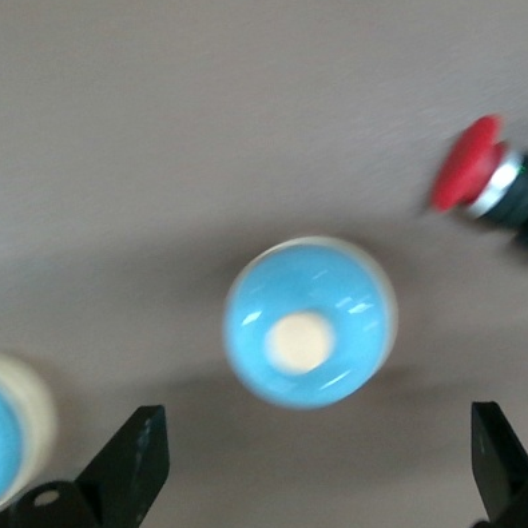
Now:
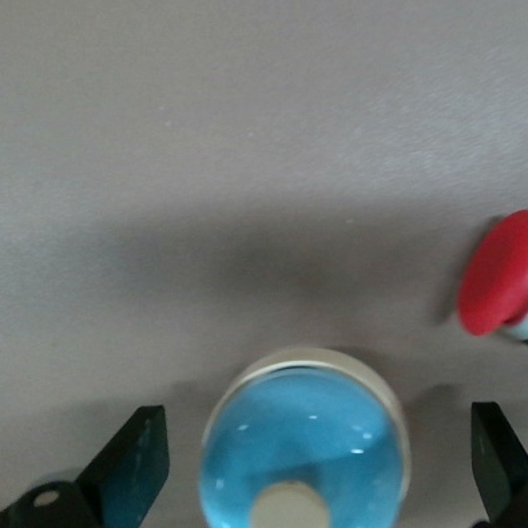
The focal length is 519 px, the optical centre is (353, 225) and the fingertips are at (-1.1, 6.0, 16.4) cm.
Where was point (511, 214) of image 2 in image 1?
[473, 124]
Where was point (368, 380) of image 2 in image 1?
[363, 257]
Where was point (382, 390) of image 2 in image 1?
[374, 266]
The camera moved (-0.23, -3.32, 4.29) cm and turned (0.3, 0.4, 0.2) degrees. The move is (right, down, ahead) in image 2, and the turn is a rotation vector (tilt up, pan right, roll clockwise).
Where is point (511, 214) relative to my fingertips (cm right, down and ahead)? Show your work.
In image 1: (473, 124)
Lens distortion: small
Corrected for the turn = (473, 124) rotated by (-0.3, -0.4, -0.2) degrees = (469, 127)
Shift in y = 127 − 214 = -87 px
Pixels from centre = 127 − 225 = -98 px
Depth = (focal length × move down − pixels from centre × move ahead) / shift = (519 × (-3.32) − (-98) × 4.29) / (-87) = (-1723.08 − (-420.42)) / (-87) = -1302.66 / (-87) = 15.0 cm
Right of the camera = (x − centre x) × depth / focal length = (511 − 353) × 15.0 / 519 = 4.6 cm
Down from the camera = (y − centre y) × depth / focal length = (214 − 225) × 15.0 / 519 = -0.3 cm
From the fingertips = (right, down, depth) − fingertips = (4.6, -0.3, 15.0) − (-1.1, 6.0, 16.4) = (5.7, -6.3, -1.4) cm
Would closing now pinch that exact spot? no
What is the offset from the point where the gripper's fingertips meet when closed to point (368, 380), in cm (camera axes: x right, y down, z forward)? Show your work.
In image 1: (363, 257)
Lens distortion: small
Corrected for the turn = (363, 257) rotated by (-0.3, -0.4, -0.2) degrees = (359, 260)
Shift in y = 260 − 380 = -120 px
Pixels from centre = 260 − 225 = 35 px
Depth = (focal length × move down − pixels from centre × move ahead) / shift = (519 × (-3.32) − 35 × 4.29) / (-120) = (-1723.08 − 150.15) / (-120) = -1873.23 / (-120) = 15.6 cm
Right of the camera = (x − centre x) × depth / focal length = (368 − 353) × 15.6 / 519 = 0.5 cm
Down from the camera = (y − centre y) × depth / focal length = (380 − 225) × 15.6 / 519 = 4.7 cm
From the fingertips = (right, down, depth) − fingertips = (0.5, 4.7, 15.6) − (-1.1, 6.0, 16.4) = (1.6, -1.3, -0.8) cm
Would closing now pinch that exact spot? maybe
